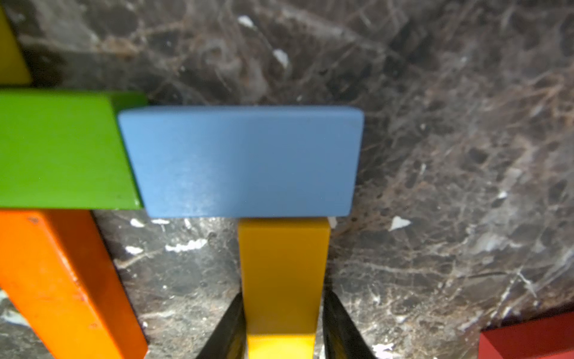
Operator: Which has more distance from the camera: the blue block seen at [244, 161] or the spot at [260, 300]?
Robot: the spot at [260, 300]
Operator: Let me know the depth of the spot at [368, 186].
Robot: roughly 0.073 meters
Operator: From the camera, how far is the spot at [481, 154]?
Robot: roughly 0.069 meters
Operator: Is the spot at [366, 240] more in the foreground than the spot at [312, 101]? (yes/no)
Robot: no
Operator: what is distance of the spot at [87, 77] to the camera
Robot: roughly 0.058 meters
